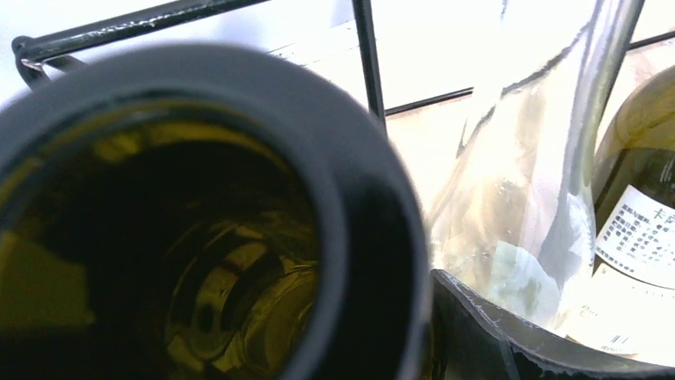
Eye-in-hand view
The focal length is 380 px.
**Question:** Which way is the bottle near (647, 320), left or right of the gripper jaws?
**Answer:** right

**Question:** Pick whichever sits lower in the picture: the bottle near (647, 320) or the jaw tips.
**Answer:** the bottle near (647, 320)

